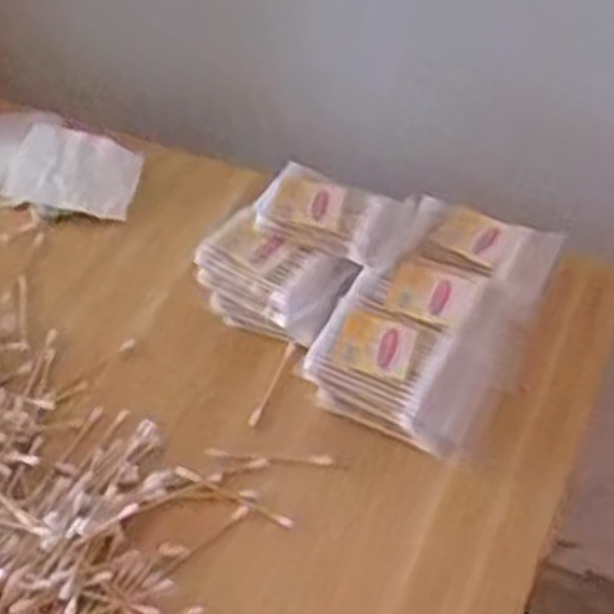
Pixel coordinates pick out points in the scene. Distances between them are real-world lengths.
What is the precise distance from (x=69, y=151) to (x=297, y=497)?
11.48 inches

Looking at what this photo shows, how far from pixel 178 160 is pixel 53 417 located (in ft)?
0.73

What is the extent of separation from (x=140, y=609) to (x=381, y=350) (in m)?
0.18

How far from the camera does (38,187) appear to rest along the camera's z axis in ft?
2.20

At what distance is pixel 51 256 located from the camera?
2.136 feet

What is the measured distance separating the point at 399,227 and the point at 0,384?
0.797 feet

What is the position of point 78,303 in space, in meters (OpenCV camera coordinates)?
(-0.141, -0.002, 0.625)

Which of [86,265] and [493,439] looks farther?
[86,265]

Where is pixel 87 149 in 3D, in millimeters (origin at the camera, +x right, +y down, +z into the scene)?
(-147, -105, 681)

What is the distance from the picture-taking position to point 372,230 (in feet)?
1.93

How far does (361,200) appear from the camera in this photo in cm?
59.7

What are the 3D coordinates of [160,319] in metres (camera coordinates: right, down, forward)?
(-0.089, 0.008, 0.619)

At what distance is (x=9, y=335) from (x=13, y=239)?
83 millimetres

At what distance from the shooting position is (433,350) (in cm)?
54.2

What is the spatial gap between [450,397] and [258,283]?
128 millimetres

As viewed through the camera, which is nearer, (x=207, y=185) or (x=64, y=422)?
(x=64, y=422)

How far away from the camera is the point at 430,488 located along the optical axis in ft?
1.78

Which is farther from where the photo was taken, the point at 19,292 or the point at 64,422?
the point at 19,292

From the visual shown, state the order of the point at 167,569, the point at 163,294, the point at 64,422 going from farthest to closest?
the point at 163,294 → the point at 64,422 → the point at 167,569

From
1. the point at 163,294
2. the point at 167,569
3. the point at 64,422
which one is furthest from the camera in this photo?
the point at 163,294

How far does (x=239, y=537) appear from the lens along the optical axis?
520 mm

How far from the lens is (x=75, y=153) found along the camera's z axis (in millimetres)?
680

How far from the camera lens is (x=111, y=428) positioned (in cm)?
56.5
